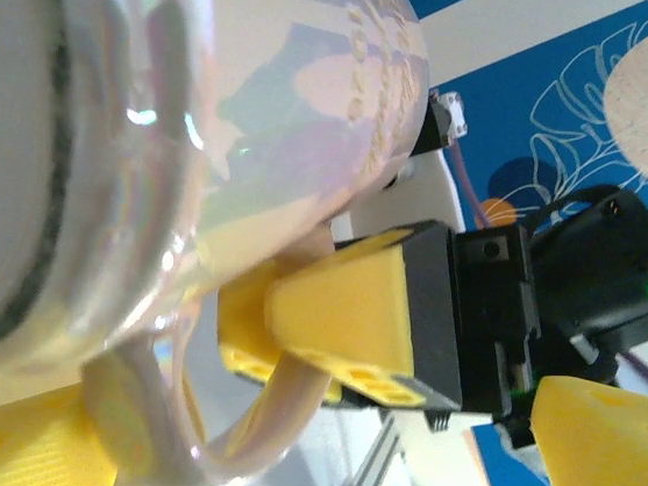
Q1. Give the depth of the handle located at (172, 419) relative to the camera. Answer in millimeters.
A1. 74 mm

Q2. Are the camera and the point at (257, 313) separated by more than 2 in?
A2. yep

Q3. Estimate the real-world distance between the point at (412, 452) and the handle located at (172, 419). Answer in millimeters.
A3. 803 mm

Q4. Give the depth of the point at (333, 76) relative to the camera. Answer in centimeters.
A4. 7.8 cm

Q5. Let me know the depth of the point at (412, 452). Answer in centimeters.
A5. 78.5 cm

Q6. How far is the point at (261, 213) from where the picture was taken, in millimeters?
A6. 72 mm

